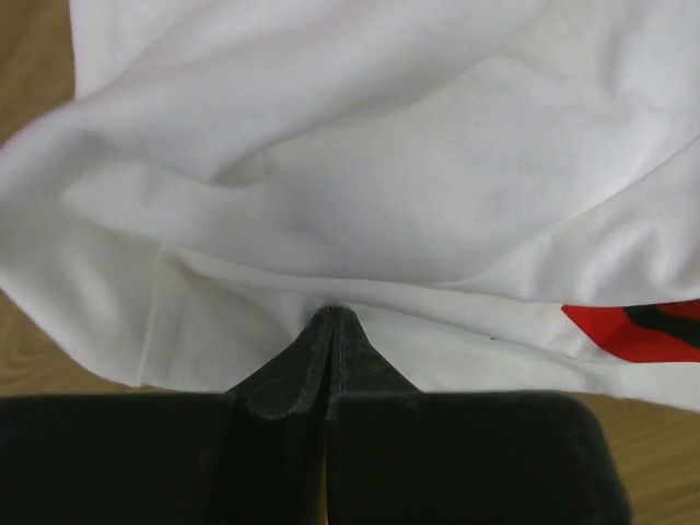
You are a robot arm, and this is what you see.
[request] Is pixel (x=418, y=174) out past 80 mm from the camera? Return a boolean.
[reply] True
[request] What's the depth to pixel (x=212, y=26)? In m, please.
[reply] ~0.110 m.
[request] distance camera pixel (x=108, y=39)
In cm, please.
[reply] ~11.7 cm.
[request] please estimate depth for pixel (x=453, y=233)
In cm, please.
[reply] ~12.5 cm.
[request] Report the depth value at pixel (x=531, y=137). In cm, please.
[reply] ~11.5 cm.
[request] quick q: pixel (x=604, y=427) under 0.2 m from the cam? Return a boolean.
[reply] True
